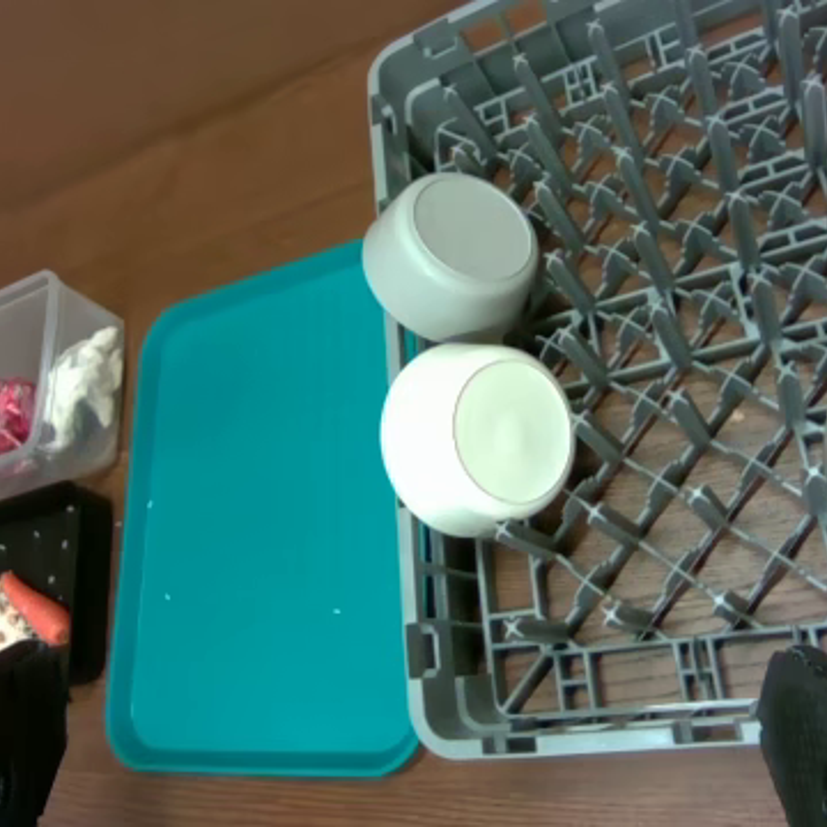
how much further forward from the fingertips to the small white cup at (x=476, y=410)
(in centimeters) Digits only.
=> 30.1
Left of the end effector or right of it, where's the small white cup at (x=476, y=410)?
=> right
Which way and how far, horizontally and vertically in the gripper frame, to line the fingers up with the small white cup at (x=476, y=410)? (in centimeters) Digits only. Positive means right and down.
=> (3.3, 9.9)
